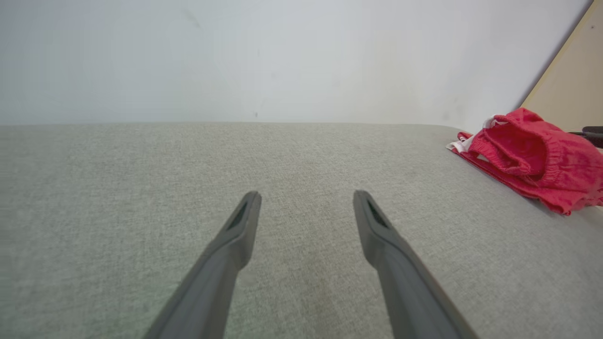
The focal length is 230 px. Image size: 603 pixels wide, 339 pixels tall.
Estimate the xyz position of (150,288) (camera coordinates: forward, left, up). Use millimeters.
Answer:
(99, 65, -55)

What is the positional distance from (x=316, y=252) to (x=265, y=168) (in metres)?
0.086

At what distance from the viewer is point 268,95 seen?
0.534m

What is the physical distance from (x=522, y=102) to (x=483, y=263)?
1.313m

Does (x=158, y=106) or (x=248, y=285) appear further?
(x=158, y=106)

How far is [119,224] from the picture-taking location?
12.2 cm

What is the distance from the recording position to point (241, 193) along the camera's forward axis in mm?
160

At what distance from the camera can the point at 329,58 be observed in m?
0.539

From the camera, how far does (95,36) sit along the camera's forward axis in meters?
0.346

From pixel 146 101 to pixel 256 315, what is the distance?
18.54 inches

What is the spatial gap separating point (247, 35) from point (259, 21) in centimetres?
3.4

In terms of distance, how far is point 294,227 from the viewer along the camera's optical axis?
0.144 m

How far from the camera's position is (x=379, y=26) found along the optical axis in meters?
0.542

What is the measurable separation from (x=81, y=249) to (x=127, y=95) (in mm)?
409

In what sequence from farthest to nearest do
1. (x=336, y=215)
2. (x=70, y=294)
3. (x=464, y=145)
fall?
(x=464, y=145) → (x=336, y=215) → (x=70, y=294)

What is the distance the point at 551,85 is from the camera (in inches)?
36.92

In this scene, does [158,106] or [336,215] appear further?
[158,106]

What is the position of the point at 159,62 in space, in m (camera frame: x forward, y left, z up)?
(0.405, 0.250, 0.184)

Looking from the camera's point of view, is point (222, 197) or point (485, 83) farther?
point (485, 83)

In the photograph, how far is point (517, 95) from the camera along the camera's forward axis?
3.222 ft

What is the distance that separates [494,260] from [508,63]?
1.034m

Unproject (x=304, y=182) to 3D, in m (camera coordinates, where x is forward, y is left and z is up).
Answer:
(0.187, -0.004, -0.015)

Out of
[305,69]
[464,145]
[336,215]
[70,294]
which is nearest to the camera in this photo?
[70,294]
